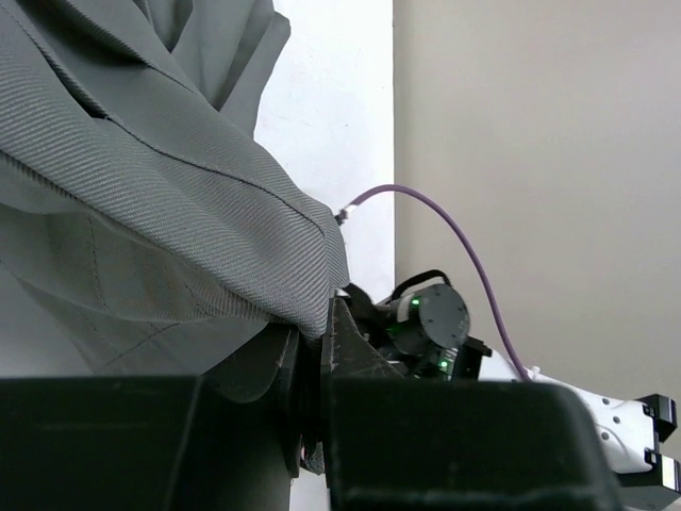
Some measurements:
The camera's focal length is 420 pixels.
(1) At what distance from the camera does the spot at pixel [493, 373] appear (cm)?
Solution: The spot at pixel [493, 373] sits about 41.4 centimetres away.
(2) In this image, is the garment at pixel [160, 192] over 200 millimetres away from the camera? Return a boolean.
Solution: false
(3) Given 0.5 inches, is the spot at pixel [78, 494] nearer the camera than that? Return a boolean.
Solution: false
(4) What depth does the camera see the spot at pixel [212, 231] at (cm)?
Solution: That's 11.8 centimetres.
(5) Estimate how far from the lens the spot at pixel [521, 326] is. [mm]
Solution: 750 millimetres.
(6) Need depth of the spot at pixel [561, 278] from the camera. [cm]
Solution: It's about 70.6 centimetres away.
